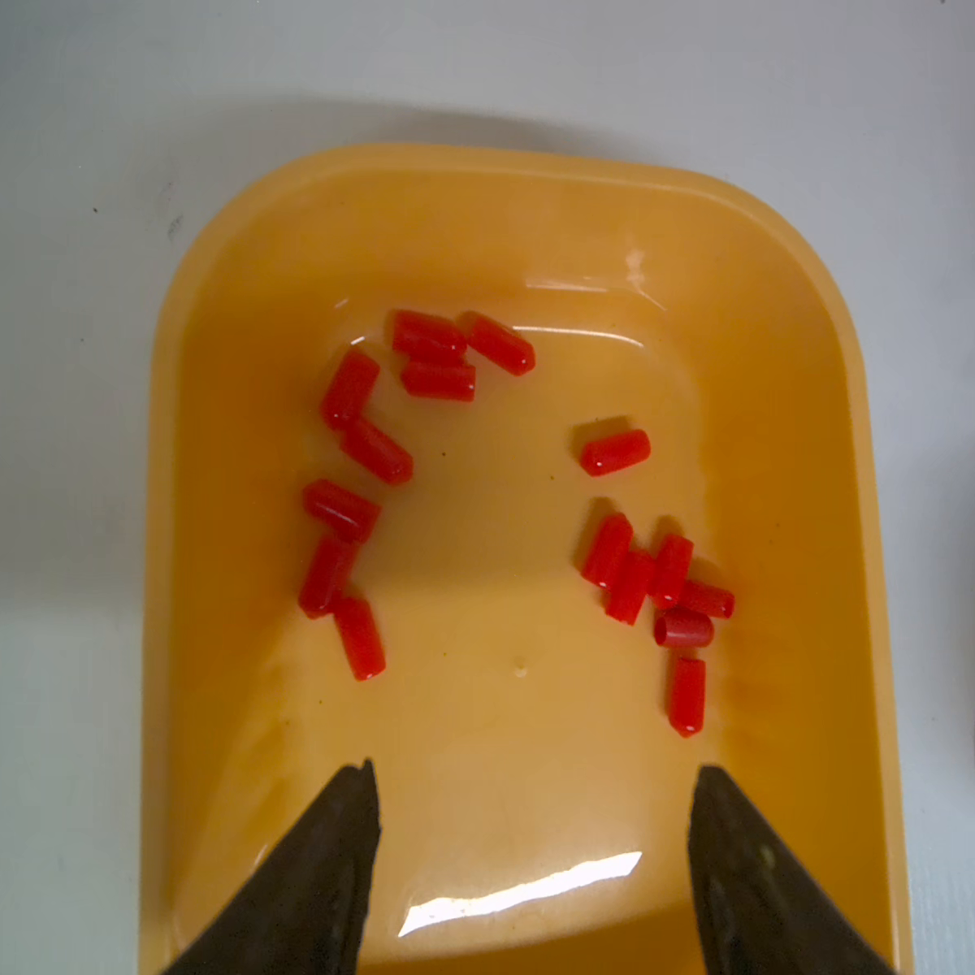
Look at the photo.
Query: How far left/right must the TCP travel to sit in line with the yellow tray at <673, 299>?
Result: right 4.6 cm
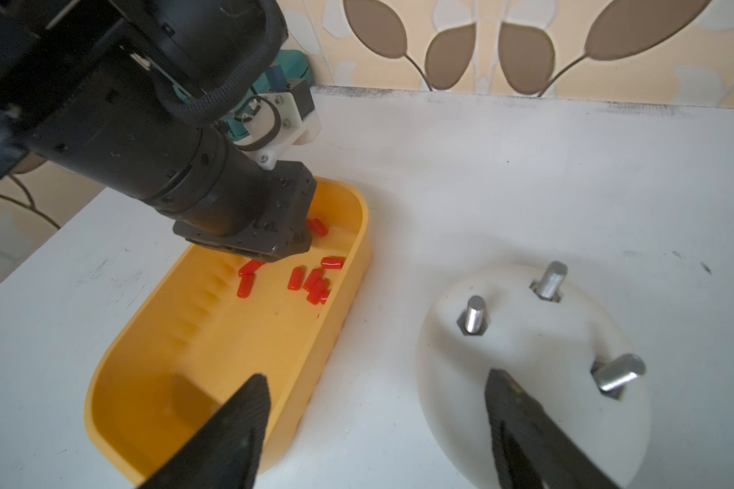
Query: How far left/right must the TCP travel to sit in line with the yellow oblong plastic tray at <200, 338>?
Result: left 18.1 cm
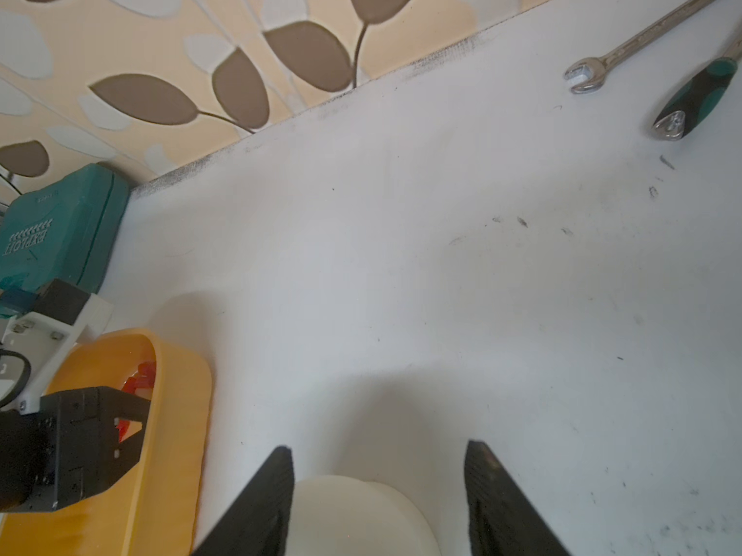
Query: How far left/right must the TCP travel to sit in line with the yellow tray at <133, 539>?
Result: left 16.6 cm
